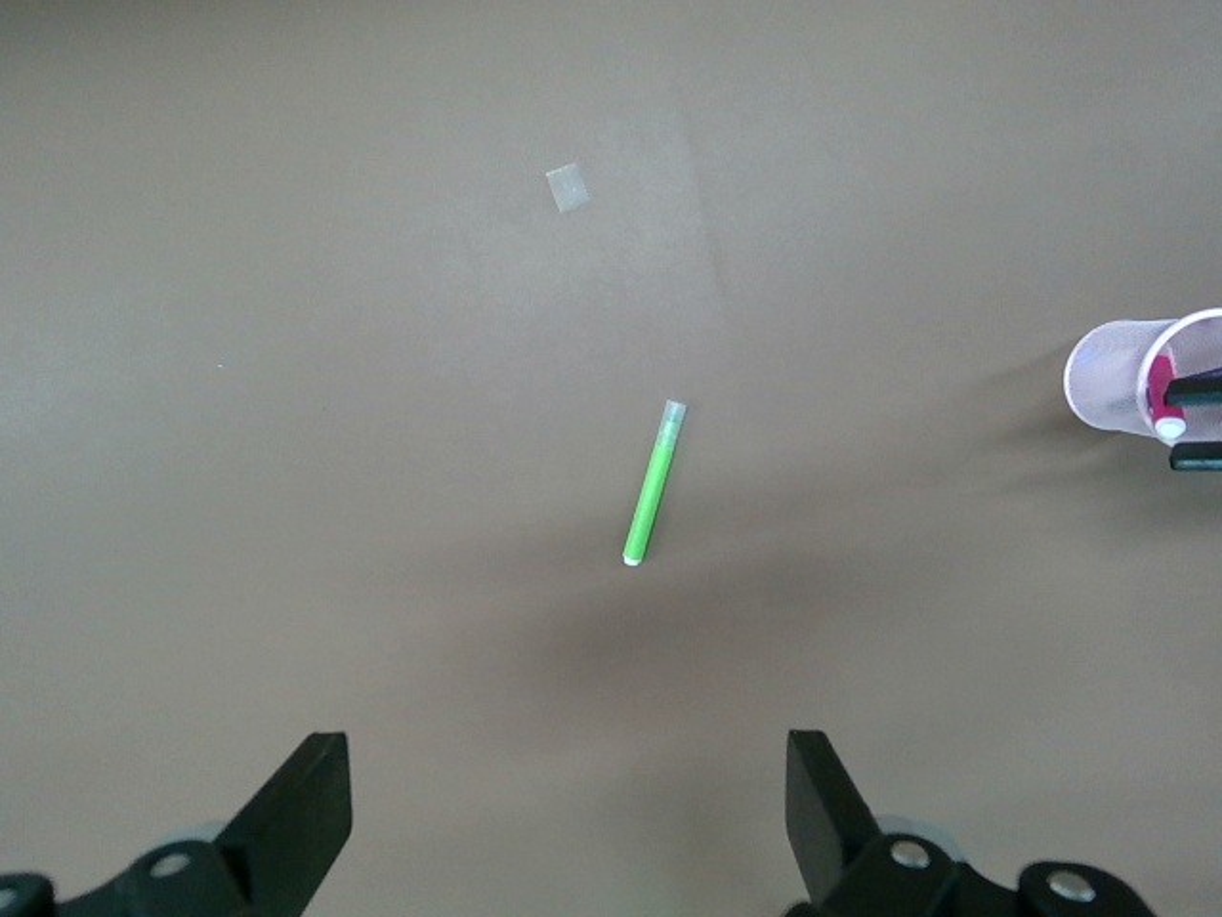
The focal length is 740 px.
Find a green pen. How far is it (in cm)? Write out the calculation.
Pixel: (653, 486)
Endpoints: (630, 565), (677, 404)
Apparent span = sqrt((677 - 630)^2 + (565 - 404)^2) = 168 px
Actual span ≈ 13.0 cm
Distance from the camera = focal length * actual span / apparent span = 740 * 13.0 / 168 = 57.3 cm
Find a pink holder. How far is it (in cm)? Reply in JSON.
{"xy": [1116, 373], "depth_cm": 49.2}
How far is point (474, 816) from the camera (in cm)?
62.8
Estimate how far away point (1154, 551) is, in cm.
56.8
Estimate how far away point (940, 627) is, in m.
0.58
